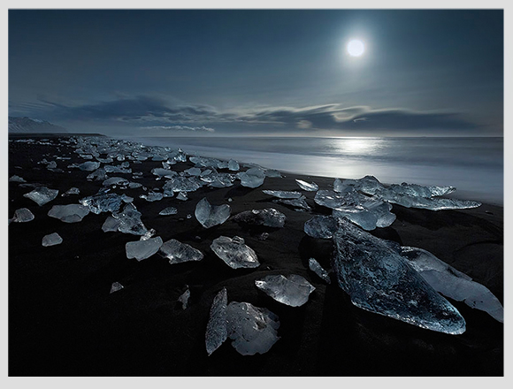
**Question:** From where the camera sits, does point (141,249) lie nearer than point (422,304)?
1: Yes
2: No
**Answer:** 2

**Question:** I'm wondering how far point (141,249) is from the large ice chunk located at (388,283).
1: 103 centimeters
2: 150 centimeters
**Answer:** 2

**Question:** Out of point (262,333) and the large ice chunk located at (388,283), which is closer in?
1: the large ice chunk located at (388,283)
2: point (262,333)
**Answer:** 2

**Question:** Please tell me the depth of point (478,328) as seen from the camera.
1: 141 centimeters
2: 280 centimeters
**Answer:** 1

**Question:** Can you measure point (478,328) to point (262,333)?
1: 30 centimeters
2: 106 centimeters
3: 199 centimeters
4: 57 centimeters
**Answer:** 2

